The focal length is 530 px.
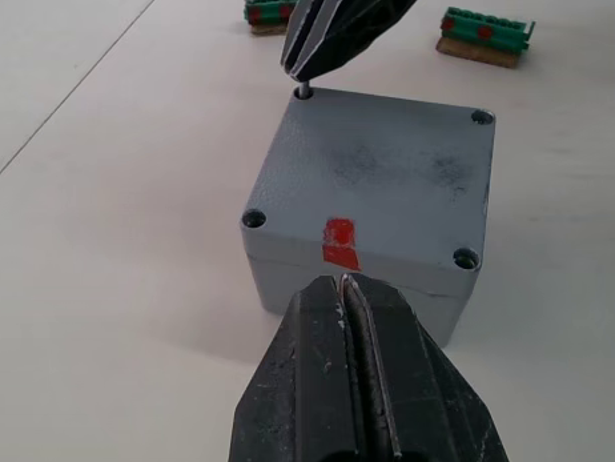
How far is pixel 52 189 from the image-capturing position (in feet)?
0.859

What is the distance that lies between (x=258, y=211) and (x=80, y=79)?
0.707ft

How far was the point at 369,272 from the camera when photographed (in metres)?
0.158

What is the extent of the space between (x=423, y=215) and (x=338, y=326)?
9.3cm

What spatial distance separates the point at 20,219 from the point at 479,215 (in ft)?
0.699

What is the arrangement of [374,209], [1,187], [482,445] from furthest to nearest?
[1,187] → [374,209] → [482,445]

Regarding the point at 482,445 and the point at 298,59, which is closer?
the point at 482,445

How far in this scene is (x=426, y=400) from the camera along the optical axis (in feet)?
0.205

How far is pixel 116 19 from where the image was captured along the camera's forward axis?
354 millimetres

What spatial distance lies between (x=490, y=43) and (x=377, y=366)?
0.280 m

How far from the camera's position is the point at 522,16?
337mm

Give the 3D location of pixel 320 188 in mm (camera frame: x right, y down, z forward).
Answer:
(4, -13, 167)

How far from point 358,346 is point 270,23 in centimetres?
29.0

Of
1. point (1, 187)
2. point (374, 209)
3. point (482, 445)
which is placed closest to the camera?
point (482, 445)

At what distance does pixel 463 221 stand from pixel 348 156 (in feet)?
0.141

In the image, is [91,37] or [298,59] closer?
[298,59]

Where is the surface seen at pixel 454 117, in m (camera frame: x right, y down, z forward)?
(0.050, -0.039, 0.183)

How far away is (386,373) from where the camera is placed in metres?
0.065

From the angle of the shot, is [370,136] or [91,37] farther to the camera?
[91,37]

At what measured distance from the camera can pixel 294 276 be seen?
0.568ft

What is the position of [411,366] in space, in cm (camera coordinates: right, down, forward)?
(1.3, 1.7, 6.7)

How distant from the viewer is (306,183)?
0.552 feet

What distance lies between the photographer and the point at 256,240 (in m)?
0.162
